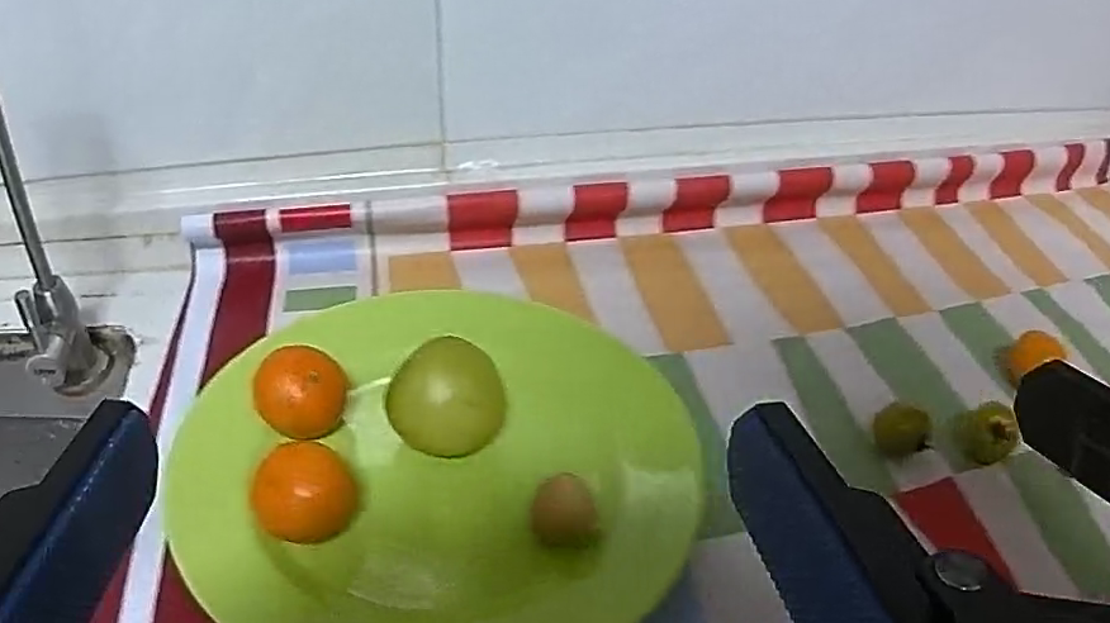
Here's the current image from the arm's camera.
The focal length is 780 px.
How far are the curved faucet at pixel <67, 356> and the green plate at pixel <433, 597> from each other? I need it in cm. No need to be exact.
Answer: Looks like 24 centimetres.
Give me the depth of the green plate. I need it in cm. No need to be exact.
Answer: 26 centimetres.
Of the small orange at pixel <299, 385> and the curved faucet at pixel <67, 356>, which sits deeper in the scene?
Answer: Probably the curved faucet.
